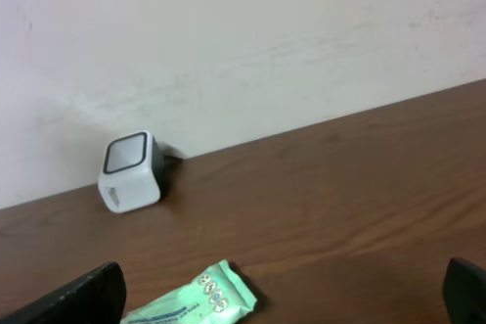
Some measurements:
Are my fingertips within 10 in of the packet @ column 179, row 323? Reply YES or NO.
YES
